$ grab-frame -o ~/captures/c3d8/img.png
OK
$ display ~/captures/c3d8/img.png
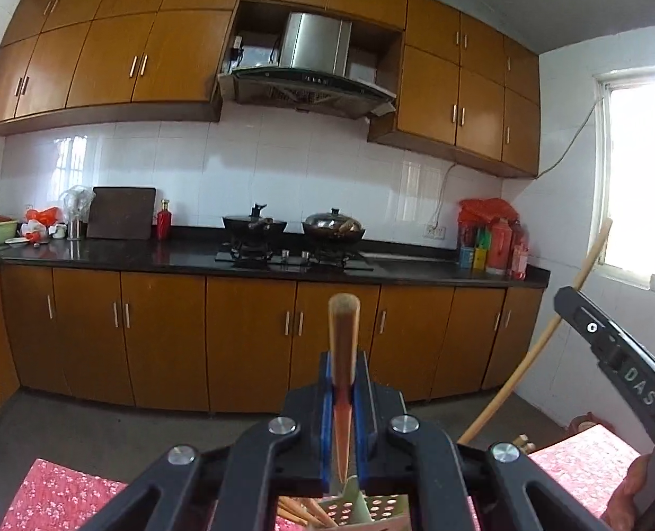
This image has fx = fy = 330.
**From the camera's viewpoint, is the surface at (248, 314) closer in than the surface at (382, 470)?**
no

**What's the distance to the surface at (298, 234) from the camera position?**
Roughly 183 centimetres from the viewpoint.

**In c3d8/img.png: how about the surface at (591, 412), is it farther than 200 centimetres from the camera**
no

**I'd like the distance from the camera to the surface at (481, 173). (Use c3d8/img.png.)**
It's roughly 214 centimetres from the lens.

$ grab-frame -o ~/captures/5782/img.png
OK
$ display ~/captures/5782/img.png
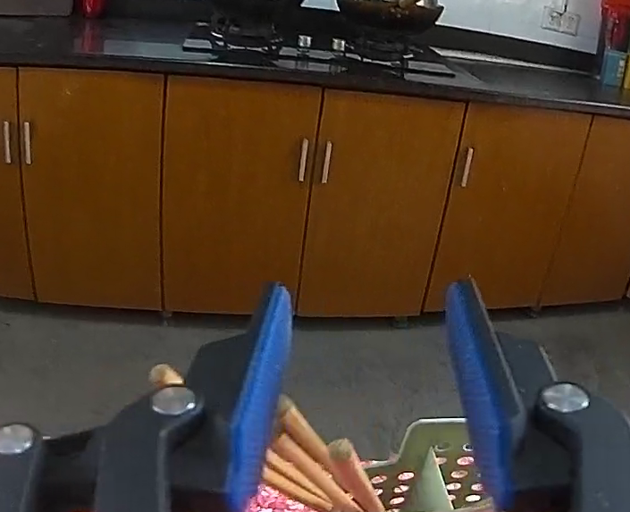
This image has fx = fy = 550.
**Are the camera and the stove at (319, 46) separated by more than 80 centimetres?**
yes

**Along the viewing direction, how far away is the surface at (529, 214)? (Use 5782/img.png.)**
Its depth is about 154 centimetres.

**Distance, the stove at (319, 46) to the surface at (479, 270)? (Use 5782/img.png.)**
That's roughly 81 centimetres.

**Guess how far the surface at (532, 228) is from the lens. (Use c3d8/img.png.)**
Estimated at 190 centimetres.

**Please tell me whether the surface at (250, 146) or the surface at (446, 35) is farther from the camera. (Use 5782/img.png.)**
Looks like the surface at (446, 35).

